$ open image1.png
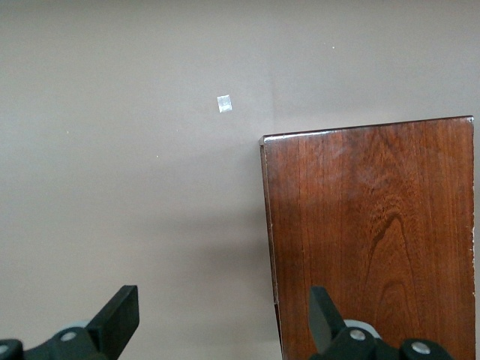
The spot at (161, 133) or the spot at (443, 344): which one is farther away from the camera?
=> the spot at (161, 133)
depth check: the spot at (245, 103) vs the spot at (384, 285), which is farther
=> the spot at (245, 103)
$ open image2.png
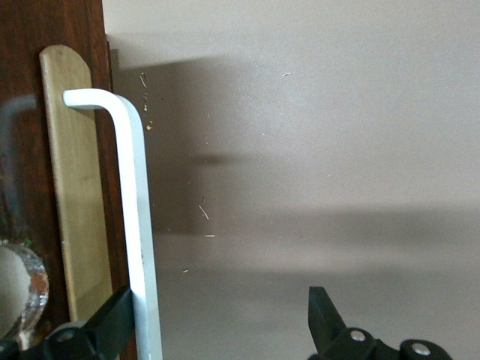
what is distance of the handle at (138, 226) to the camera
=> 13.3 centimetres
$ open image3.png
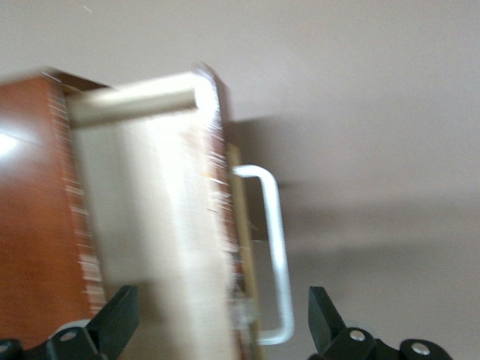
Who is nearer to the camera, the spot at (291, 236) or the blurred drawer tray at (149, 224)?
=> the blurred drawer tray at (149, 224)
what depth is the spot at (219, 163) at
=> 22.0 centimetres
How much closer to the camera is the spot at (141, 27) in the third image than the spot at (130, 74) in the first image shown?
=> 15.0 centimetres
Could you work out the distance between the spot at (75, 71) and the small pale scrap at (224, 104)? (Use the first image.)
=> 29.5 centimetres
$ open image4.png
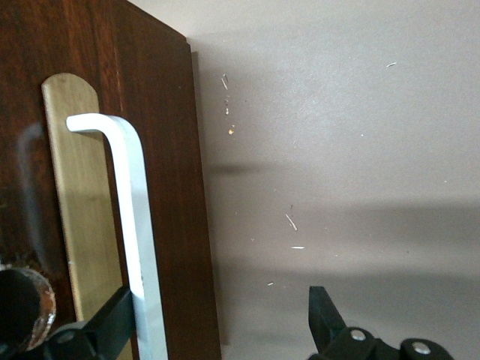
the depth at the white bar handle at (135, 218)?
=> 13.5 centimetres
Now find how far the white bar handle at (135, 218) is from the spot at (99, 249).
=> 4.2 centimetres
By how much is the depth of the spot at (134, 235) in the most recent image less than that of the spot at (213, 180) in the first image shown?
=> 44.0 centimetres
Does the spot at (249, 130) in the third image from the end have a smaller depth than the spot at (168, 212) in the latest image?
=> no
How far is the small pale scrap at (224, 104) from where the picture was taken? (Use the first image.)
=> 55.7 centimetres
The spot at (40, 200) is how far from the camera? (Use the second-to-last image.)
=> 22.2 centimetres
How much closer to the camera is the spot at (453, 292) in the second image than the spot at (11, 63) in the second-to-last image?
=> 19.9 centimetres
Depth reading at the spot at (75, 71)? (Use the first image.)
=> 55.5 centimetres
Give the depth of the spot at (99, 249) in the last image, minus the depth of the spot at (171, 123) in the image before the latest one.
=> -12.8 centimetres
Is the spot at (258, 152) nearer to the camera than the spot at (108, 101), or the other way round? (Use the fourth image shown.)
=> the spot at (108, 101)
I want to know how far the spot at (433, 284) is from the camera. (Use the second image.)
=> 25.1 centimetres
